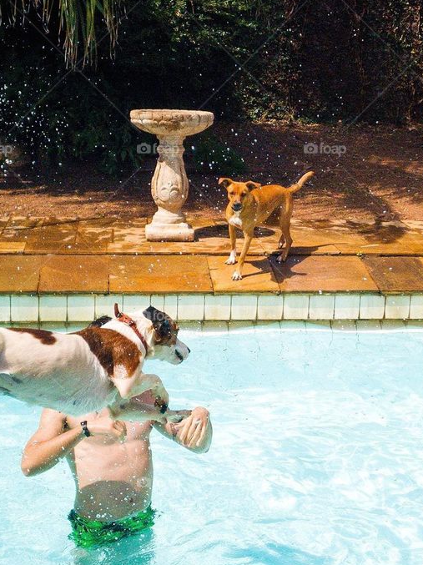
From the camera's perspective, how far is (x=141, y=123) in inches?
306

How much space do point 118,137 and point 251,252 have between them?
3287mm

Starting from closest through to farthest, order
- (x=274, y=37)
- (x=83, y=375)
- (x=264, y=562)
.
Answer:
(x=83, y=375) < (x=264, y=562) < (x=274, y=37)

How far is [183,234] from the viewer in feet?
26.1

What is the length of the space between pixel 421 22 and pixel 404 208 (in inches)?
240

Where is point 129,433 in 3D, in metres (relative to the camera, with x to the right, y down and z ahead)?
(-0.33, 0.61, 3.74)

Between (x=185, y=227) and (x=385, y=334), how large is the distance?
2047mm

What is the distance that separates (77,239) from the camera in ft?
26.0

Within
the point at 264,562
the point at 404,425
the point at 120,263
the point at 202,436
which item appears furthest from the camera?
the point at 120,263

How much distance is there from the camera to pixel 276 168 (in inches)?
440

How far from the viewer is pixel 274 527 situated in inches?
197

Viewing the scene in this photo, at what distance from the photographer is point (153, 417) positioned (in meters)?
3.05

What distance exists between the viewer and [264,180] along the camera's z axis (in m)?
10.5

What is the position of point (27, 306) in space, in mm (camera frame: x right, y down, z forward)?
(-1323, 174, 6555)

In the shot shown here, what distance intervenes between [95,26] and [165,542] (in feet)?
23.1

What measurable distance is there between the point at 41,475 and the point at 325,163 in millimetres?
7300

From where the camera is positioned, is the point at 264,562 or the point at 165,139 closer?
the point at 264,562

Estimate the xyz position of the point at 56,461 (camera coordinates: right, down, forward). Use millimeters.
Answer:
(-604, 698, 3570)

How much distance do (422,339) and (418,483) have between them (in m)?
1.65

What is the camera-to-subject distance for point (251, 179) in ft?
34.6

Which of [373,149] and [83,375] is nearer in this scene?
[83,375]

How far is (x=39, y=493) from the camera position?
506 cm

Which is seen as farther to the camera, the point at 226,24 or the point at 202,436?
the point at 226,24
